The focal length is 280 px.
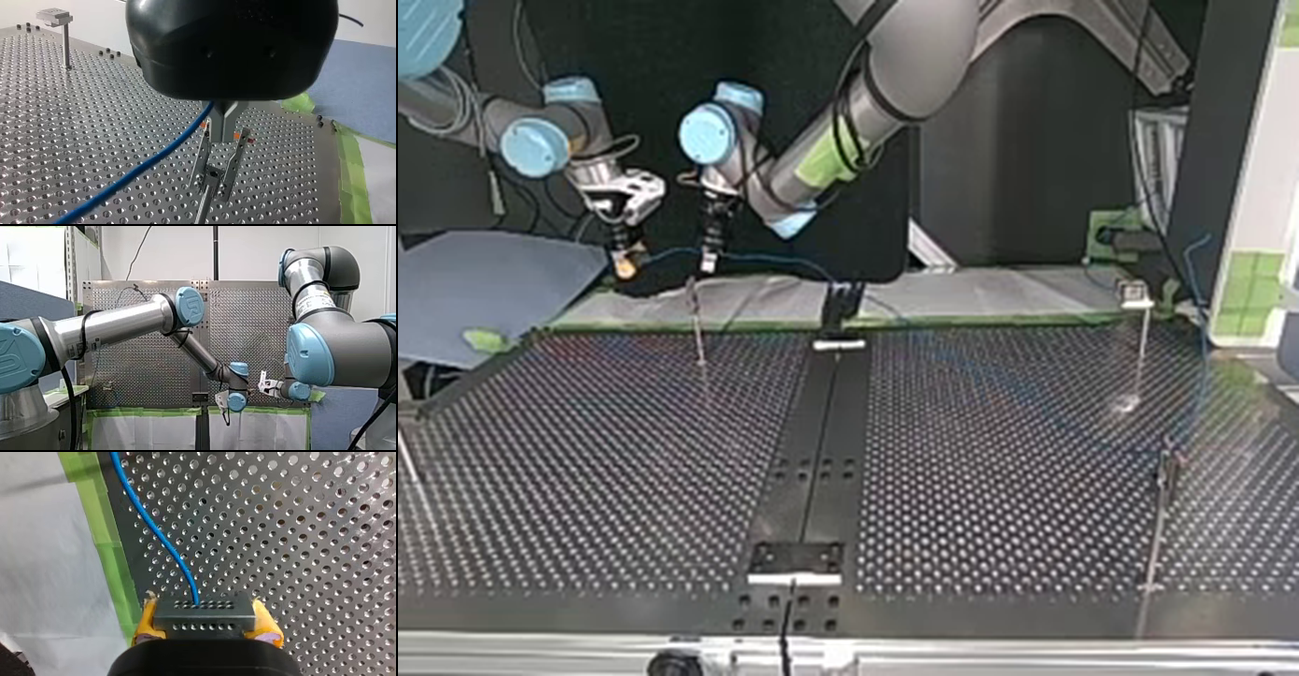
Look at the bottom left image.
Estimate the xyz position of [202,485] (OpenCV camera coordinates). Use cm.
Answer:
(0.3, -9.6, 31.1)

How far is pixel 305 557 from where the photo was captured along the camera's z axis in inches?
12.44

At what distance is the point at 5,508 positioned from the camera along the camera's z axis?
0.399 m

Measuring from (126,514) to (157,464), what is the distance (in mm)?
74

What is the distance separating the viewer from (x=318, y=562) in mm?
314

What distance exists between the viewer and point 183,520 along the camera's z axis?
1.092 ft

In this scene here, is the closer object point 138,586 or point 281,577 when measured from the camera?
point 281,577

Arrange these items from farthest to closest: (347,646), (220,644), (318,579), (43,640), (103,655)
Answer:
(43,640) > (103,655) > (347,646) > (318,579) > (220,644)

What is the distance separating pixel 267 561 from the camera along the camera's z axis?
0.331m

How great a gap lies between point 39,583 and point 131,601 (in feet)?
0.544

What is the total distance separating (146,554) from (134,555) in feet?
0.054

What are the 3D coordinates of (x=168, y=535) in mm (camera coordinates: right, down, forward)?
(-38, -45, 347)

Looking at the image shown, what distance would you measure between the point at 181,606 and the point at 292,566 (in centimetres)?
23.6

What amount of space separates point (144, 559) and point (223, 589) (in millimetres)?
110

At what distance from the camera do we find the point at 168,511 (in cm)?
33.4

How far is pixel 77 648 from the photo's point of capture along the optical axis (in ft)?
1.592

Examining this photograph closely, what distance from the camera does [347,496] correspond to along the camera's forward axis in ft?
0.916

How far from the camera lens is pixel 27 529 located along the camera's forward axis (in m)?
0.405

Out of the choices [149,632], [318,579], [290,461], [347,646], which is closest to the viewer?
[149,632]

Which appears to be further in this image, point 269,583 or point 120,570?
point 120,570

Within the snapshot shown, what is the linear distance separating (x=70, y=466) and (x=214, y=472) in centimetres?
17.8

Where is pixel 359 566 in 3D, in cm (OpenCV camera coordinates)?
(17.2, -0.6, 30.3)

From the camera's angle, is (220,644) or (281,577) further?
(281,577)
